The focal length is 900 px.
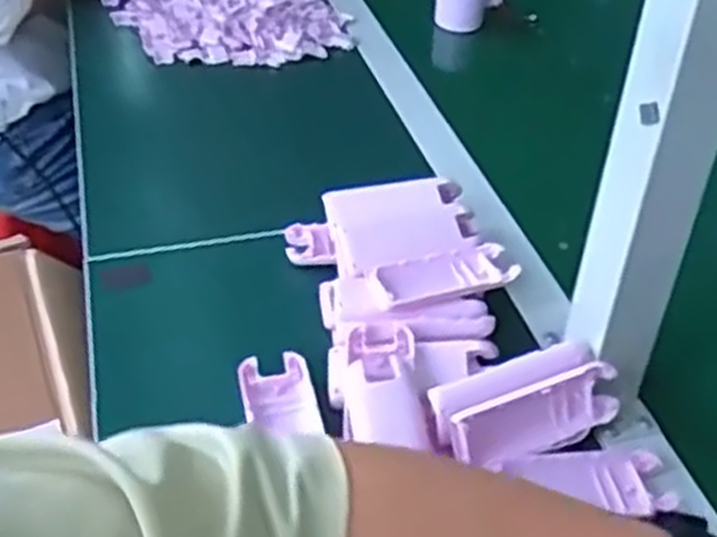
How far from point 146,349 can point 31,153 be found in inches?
20.24

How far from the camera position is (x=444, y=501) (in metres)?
0.34

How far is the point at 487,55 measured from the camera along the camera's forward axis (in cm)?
108.2

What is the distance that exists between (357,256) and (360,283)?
0.169 feet

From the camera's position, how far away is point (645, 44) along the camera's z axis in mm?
453

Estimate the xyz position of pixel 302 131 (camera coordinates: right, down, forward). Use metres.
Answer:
(-0.069, -0.167, 1.093)

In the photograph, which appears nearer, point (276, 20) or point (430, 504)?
point (430, 504)

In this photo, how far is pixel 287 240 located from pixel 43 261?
0.26 meters

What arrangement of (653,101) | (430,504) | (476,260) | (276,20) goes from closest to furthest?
(430,504)
(653,101)
(476,260)
(276,20)

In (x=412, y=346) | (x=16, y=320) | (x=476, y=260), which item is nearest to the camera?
(x=412, y=346)

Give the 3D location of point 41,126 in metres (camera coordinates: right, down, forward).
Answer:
(-0.410, -0.185, 1.165)

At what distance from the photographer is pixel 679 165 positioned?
474 mm

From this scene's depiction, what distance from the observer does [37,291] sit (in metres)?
0.83

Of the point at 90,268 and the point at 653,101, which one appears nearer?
the point at 653,101

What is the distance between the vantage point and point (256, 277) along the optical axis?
74.1 cm

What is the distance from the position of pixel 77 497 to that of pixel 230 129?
2.859 ft

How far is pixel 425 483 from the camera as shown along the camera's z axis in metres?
0.34

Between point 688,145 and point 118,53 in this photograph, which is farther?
point 118,53

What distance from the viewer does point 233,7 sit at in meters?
1.00

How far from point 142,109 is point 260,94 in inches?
8.42

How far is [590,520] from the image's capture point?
0.34m

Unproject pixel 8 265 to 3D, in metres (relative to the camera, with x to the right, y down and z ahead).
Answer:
(-0.313, -0.003, 0.815)

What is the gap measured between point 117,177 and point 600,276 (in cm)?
84.5
